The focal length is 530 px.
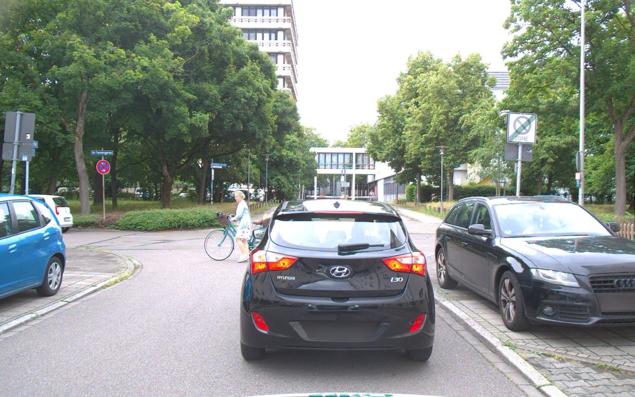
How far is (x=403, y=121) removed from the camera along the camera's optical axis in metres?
48.8

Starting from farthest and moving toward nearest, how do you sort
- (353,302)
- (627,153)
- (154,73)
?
(627,153)
(154,73)
(353,302)

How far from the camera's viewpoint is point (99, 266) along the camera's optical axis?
11.9 m

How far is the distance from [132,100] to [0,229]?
67.8 ft

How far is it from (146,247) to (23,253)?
8.55 m

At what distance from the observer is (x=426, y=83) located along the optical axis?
4499cm

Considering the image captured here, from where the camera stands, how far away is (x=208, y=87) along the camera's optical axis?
27939mm

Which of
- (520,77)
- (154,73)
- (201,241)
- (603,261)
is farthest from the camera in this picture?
(520,77)

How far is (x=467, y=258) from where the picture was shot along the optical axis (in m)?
7.61

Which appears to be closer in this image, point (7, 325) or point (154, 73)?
point (7, 325)

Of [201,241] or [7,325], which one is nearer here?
[7,325]

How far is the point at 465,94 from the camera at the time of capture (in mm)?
42812

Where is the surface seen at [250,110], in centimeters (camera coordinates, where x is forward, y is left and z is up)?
(2947, 397, 447)

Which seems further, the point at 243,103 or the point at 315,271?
the point at 243,103

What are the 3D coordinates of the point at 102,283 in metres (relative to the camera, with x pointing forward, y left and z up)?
(9.56, 3.95, -1.51)

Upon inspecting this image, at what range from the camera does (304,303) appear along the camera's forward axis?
14.2ft

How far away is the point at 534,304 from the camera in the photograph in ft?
17.8

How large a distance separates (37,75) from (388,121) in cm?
3132

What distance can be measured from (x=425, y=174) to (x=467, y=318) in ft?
154

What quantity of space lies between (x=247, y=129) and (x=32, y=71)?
10758 mm

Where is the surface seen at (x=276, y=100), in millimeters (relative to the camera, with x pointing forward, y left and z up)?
(35658, 3074, 6016)

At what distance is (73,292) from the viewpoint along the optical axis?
28.7 feet

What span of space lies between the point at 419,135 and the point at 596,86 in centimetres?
2043
